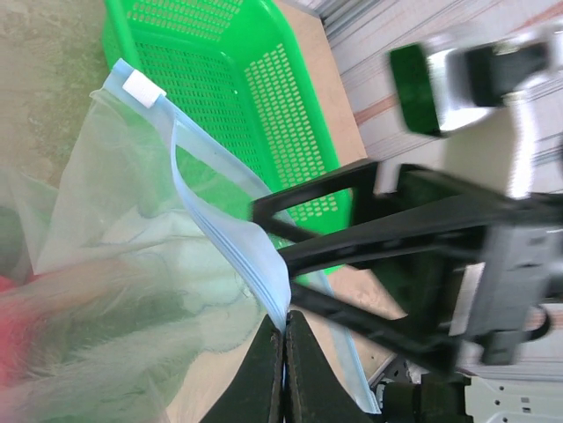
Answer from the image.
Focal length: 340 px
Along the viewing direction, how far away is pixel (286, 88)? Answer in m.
The camera is 0.485 m from pixel (286, 88).

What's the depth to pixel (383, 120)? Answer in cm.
Roughly 79.7 cm from the viewpoint.

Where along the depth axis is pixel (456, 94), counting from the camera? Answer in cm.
It's roughly 13.9 cm from the lens.

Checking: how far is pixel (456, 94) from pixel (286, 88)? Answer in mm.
372 mm

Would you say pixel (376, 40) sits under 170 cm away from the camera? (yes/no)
yes

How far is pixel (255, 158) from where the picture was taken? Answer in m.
Estimated at 0.495 m.

